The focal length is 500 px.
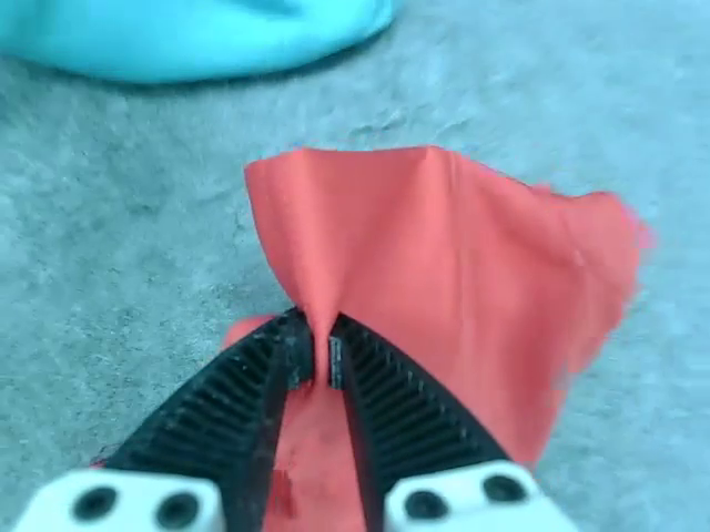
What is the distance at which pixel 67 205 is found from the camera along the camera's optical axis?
0.203m

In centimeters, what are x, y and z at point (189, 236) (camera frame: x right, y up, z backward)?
(-6.6, 0.9, -21.0)

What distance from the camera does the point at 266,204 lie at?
0.460ft

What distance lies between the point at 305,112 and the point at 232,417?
138 millimetres

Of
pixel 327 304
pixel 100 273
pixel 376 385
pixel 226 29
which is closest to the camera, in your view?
pixel 376 385

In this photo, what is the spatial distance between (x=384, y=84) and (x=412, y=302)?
0.300ft

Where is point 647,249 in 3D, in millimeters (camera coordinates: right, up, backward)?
(135, 4, -228)

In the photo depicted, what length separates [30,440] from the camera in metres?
0.230

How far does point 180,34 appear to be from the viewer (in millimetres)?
177

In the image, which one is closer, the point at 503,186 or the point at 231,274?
the point at 503,186

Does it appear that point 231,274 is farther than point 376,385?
Yes

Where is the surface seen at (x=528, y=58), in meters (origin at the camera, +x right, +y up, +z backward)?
(0.072, 0.081, -0.202)

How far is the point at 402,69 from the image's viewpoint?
0.200 meters

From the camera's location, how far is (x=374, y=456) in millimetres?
88

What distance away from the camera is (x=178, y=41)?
17.7 cm

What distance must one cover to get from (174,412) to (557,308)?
153 mm

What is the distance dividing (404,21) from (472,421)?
15.9cm

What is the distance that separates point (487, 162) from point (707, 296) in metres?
0.127

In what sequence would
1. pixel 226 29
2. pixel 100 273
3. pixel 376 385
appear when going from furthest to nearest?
pixel 100 273, pixel 226 29, pixel 376 385

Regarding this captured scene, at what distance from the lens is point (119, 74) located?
183 millimetres

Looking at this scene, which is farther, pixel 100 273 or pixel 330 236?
pixel 100 273

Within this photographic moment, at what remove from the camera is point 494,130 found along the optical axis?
0.209 meters

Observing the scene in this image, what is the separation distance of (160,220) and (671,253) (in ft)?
0.739
